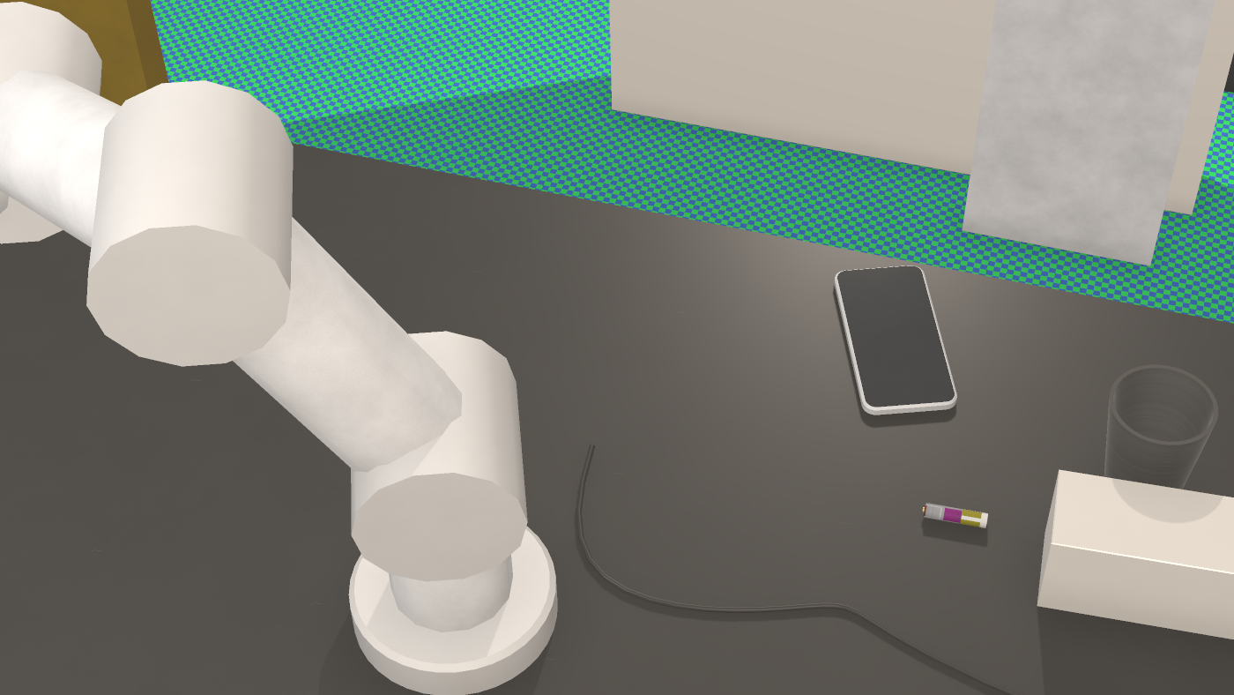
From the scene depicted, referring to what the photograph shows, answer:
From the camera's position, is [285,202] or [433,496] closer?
[285,202]

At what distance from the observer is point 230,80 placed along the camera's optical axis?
122.69 inches

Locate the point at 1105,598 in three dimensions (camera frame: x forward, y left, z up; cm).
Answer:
(137.0, -32.5, -16.7)

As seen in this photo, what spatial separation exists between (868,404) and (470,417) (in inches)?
15.14

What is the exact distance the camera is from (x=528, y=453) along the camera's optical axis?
4.894ft

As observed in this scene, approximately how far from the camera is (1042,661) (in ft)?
4.47

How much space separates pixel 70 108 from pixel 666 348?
527mm

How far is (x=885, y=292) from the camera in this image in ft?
5.20

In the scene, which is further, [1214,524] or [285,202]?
[1214,524]

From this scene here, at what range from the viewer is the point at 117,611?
4.601 ft

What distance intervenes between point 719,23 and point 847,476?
59.28 inches

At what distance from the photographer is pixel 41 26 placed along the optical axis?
1.31m

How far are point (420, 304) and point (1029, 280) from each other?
4.598ft

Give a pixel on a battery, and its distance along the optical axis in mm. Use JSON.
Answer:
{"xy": [955, 515], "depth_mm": 1435}

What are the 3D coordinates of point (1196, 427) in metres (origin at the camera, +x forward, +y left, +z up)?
(1.414, -0.398, -0.055)

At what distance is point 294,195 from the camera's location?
168.3 cm

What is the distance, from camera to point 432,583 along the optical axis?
1.31 metres

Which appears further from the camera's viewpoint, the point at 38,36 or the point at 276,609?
the point at 276,609
